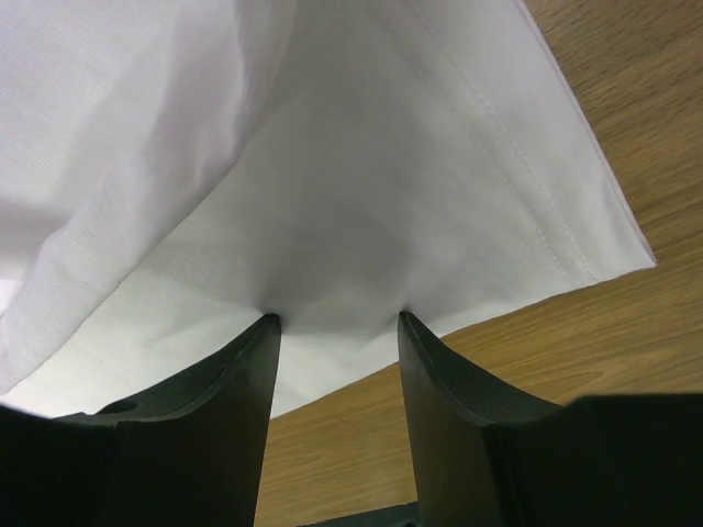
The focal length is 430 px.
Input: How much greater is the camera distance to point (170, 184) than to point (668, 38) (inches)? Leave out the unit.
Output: 0.8
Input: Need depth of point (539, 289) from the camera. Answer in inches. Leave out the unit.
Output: 5.7
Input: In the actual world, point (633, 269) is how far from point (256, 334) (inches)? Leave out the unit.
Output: 4.8
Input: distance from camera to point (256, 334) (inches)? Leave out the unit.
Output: 4.8
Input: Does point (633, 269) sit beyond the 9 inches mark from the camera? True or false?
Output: False.
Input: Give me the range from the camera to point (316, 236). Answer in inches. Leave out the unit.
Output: 4.9
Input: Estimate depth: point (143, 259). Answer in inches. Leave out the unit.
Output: 5.1
